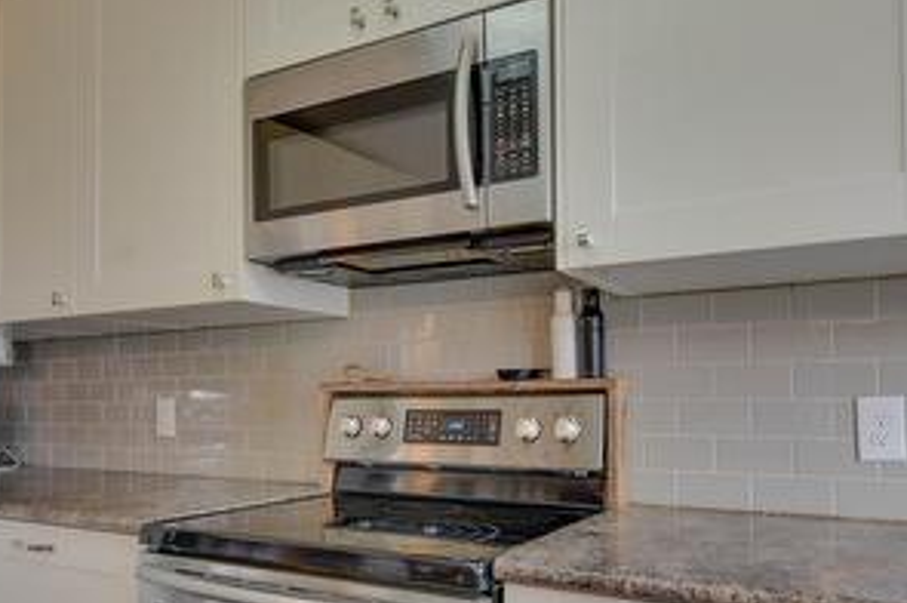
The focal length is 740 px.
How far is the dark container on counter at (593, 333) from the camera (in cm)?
164.4
